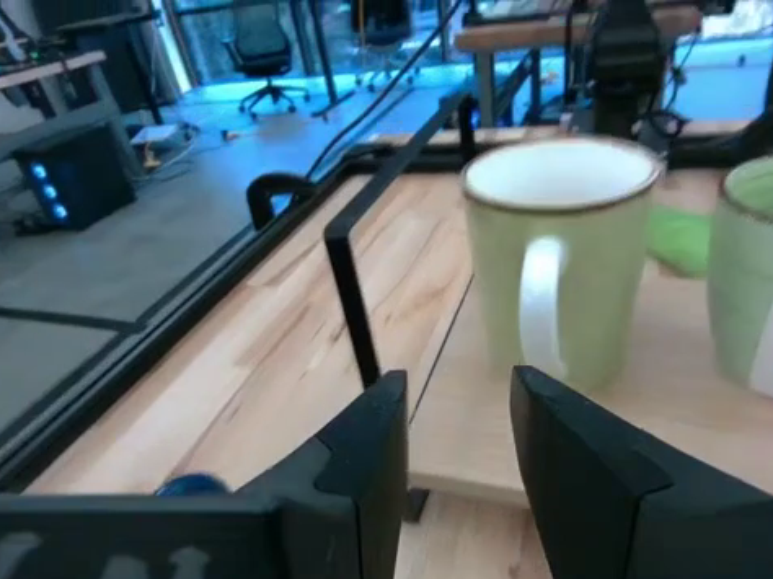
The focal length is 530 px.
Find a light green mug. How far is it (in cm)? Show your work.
Pixel: (589, 181)
Edges: (471, 240), (640, 273)
Apparent size = √((640 - 471)² + (273 - 240)²) = 172 px
True size ≈ 8.5 cm
Depth = focal length · true size / apparent size = 530 · 8.5 / 172 = 26.2 cm
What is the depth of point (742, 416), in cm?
26.8
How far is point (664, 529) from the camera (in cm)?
5.3
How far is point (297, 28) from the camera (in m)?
4.863
